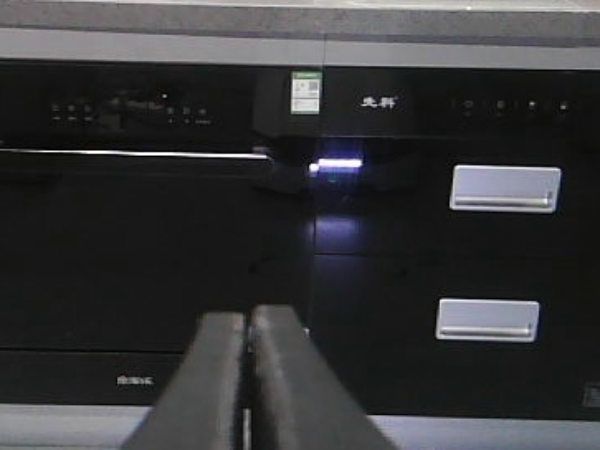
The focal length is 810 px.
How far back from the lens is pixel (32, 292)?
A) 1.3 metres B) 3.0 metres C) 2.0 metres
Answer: A
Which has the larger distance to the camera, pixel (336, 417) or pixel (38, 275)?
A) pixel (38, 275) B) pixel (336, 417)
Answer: A
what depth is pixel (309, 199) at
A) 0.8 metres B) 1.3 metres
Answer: B
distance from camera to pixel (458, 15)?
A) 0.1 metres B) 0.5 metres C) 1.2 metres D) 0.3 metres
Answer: C
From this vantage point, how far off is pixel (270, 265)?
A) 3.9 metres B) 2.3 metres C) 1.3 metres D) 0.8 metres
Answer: C
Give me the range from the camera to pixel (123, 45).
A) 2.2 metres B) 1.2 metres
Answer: B
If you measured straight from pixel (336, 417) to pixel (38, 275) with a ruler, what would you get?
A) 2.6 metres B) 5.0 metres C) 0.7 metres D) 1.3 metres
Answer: D
